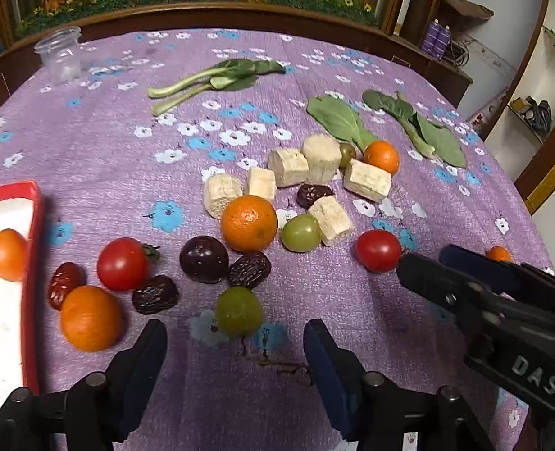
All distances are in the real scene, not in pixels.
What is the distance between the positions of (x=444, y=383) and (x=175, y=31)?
0.67 m

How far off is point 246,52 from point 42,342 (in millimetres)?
491

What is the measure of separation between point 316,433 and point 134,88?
39.6 centimetres

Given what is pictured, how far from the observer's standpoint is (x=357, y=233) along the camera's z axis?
20.8cm

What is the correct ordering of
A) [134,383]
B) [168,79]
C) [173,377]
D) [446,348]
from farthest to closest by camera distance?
[168,79] → [446,348] → [173,377] → [134,383]

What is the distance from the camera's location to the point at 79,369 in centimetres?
11.0

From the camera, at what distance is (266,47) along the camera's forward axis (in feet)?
1.48

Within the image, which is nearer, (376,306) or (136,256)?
(136,256)

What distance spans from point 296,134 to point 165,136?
0.13 m

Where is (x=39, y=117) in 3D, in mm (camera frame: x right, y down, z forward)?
(-295, -153, 239)

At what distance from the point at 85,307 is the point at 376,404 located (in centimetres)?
13.2

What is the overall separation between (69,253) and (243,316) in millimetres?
130

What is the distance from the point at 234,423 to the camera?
116 mm

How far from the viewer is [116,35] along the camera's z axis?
81.5 cm

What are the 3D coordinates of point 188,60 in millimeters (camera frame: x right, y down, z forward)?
(-128, -263, 365)

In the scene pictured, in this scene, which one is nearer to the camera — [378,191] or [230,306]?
[230,306]

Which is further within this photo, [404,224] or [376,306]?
[404,224]

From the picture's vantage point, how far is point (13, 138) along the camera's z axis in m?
0.21

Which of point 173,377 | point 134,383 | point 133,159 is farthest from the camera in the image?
point 133,159

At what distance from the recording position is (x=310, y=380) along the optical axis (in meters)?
0.14

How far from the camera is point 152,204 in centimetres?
18.9

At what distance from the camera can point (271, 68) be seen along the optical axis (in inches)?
14.03

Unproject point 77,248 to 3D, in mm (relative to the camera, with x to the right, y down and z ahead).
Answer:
(-137, 13, 155)
